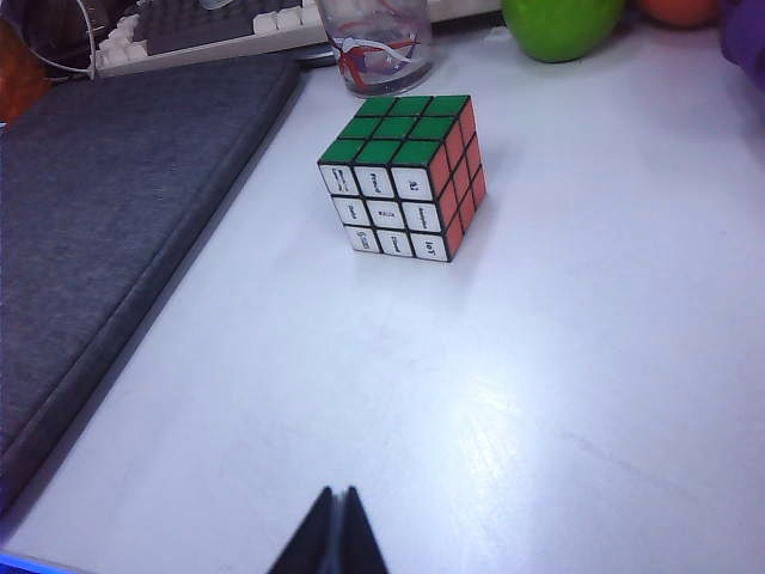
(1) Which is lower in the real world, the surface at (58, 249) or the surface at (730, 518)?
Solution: surface at (730, 518)
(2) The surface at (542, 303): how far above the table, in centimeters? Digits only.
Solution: 0.0
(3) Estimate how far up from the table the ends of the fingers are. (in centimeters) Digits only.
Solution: 9.4
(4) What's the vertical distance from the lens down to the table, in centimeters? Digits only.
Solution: 18.3
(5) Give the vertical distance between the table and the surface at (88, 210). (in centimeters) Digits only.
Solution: 2.2
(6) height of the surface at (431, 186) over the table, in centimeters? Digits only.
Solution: 4.5
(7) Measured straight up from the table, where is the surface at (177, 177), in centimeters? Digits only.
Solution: 2.2
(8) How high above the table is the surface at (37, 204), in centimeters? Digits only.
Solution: 2.3
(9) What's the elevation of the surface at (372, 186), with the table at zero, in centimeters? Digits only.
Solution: 4.5
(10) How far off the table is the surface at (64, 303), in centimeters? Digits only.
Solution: 2.3
